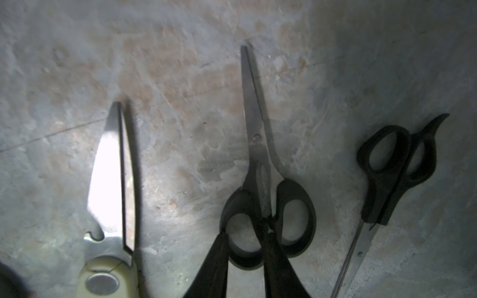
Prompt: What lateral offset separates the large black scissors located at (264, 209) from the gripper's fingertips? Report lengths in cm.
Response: 1.3 centimetres to the right

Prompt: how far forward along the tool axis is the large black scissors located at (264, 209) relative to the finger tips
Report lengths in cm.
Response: 1.2 centimetres

